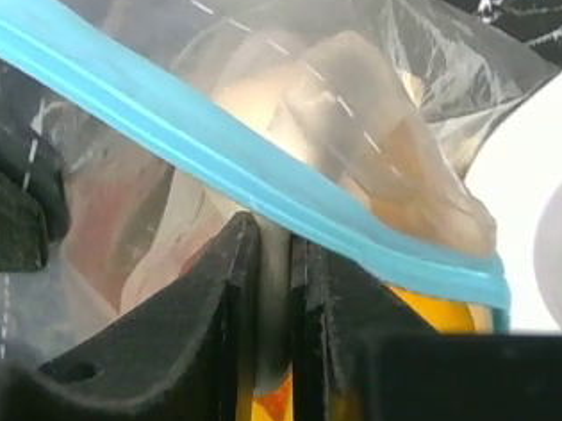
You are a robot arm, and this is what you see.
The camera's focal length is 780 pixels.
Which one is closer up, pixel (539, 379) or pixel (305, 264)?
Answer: pixel (539, 379)
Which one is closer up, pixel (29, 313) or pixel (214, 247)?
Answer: pixel (214, 247)
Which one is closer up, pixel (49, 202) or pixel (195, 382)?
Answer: pixel (195, 382)
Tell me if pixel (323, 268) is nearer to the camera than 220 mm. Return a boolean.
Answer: true
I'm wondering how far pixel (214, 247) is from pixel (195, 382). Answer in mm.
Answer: roughly 43 mm
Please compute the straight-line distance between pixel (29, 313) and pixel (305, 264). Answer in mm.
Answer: roughly 60 mm
